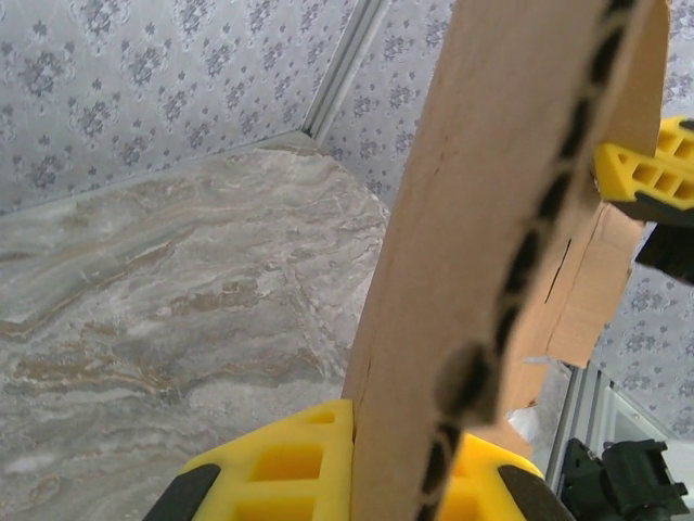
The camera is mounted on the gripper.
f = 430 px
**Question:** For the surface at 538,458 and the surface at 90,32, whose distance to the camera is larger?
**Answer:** the surface at 538,458

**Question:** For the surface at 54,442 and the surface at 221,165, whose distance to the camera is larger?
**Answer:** the surface at 221,165

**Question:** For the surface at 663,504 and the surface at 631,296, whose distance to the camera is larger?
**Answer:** the surface at 631,296

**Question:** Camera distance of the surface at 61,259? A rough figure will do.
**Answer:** 48 cm

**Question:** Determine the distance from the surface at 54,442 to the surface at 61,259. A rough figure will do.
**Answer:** 21 cm

